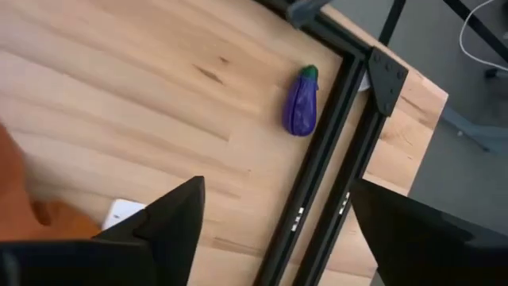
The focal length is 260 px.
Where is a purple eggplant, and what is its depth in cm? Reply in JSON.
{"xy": [300, 112], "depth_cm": 26.4}
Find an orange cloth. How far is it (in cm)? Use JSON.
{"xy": [34, 221], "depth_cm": 18.3}
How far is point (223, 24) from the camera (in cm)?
25.3
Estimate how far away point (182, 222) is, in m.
0.077
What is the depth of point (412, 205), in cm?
8.0
